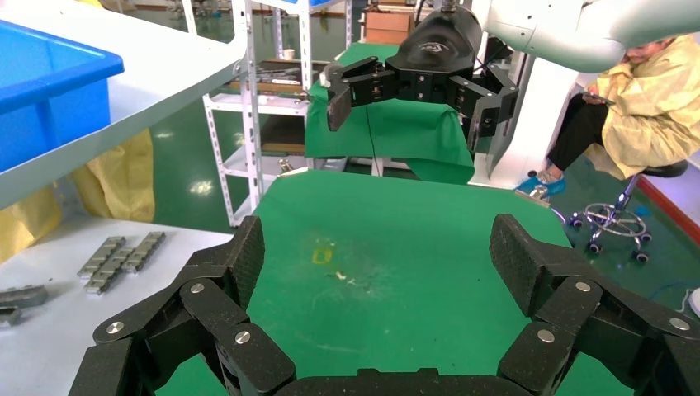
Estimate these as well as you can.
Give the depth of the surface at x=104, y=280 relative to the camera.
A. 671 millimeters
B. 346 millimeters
A

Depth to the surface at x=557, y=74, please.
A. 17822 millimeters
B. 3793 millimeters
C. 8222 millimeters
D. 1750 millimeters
D

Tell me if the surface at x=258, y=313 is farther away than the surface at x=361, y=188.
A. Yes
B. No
B

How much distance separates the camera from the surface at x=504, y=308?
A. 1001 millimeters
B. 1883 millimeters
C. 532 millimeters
C

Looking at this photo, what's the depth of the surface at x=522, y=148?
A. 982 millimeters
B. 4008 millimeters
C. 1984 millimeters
C

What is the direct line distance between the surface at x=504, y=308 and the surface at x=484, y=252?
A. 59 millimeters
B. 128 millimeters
B

